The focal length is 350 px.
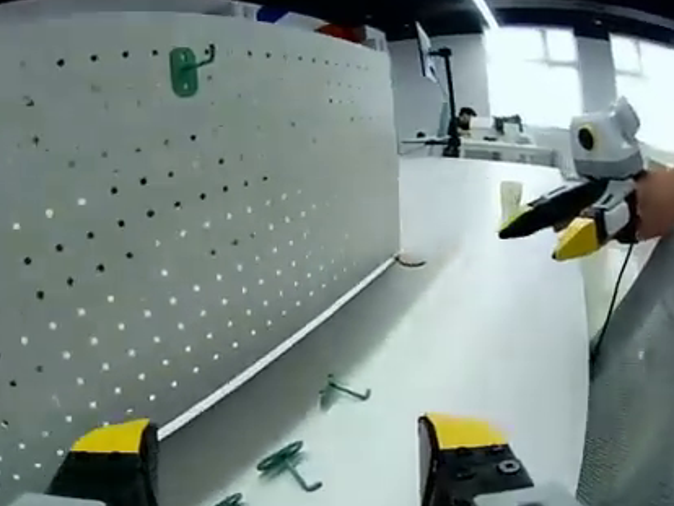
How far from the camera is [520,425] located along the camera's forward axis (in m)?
0.260

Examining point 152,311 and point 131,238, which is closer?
point 131,238

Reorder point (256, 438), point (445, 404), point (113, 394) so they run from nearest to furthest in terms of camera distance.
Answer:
point (113, 394), point (256, 438), point (445, 404)

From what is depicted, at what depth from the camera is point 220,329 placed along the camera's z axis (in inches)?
12.33

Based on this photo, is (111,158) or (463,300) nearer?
(111,158)

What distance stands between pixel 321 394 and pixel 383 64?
1.626ft

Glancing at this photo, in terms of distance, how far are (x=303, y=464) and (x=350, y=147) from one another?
382 mm

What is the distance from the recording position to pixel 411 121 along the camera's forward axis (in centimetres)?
513.4

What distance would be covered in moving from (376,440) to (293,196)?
0.858 ft

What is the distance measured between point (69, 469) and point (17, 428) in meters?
0.202

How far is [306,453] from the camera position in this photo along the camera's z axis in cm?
25.8

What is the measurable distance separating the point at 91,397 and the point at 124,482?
0.683 ft

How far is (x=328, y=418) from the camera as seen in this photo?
0.295m

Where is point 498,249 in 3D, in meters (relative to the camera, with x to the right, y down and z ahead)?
(0.329, -0.008, 0.642)

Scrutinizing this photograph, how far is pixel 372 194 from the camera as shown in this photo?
522 millimetres

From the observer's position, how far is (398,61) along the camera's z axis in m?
4.977

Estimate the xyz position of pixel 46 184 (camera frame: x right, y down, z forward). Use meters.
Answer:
(-0.185, -0.047, 0.161)

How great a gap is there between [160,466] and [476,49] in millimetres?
6173

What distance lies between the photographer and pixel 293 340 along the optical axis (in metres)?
0.411

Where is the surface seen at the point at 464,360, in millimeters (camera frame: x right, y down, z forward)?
(148, 119, 359)

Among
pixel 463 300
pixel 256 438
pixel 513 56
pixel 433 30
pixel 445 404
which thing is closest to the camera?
pixel 256 438

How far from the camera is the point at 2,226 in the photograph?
0.453 feet

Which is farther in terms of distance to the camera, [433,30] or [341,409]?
[433,30]
